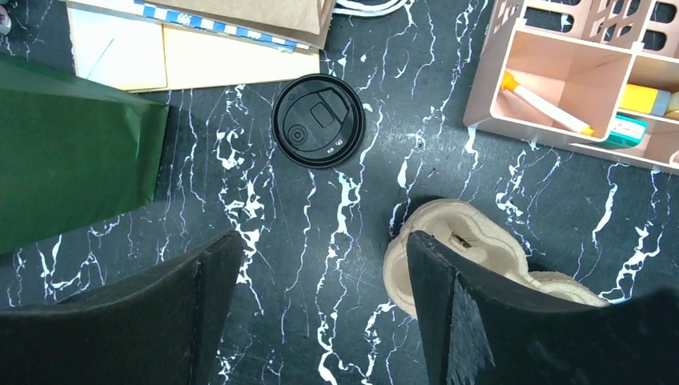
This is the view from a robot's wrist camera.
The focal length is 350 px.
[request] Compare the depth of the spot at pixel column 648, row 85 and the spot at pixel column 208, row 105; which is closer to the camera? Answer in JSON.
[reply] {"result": "spot at pixel column 648, row 85"}
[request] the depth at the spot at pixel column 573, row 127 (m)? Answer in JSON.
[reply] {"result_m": 0.259}
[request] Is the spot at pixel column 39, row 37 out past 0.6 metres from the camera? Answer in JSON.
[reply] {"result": false}
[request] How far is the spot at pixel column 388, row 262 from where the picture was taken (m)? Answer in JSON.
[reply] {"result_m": 0.298}
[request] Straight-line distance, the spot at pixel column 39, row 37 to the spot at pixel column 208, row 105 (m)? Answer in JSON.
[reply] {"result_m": 0.206}
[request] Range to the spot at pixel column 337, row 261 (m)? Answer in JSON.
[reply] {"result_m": 0.368}
